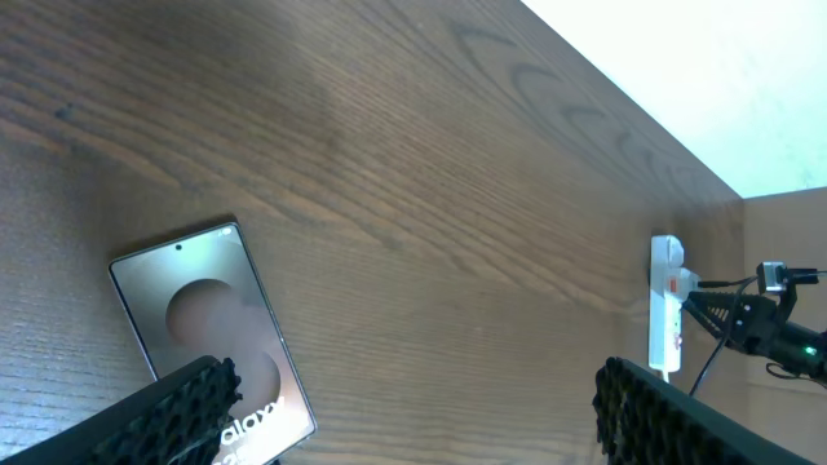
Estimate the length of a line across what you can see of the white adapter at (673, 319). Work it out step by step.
Physical size: about 20.6 cm
Edge pixels: (672, 371), (675, 238)
Size in the image = sqrt((675 - 672)^2 + (371 - 238)^2) = 133 px
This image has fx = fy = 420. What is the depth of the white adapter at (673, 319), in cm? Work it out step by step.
Distance from the camera = focal length * physical size / size in the image = 420 * 20.6 / 133 = 65.1 cm
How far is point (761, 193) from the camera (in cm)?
93.4
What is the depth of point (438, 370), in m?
0.391
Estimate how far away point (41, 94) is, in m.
0.239
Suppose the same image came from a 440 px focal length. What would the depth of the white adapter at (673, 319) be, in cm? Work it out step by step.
Distance from the camera = focal length * physical size / size in the image = 440 * 20.6 / 133 = 68.2 cm
